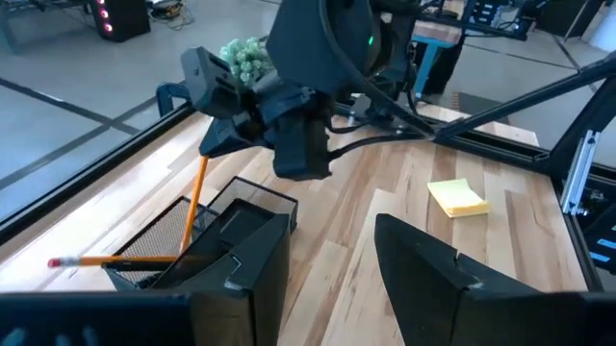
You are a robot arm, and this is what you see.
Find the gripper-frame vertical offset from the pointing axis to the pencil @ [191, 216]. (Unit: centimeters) The gripper should go 10.1 cm down.
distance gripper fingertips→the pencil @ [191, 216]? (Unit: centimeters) The pencil @ [191, 216] is 26.6 cm away.
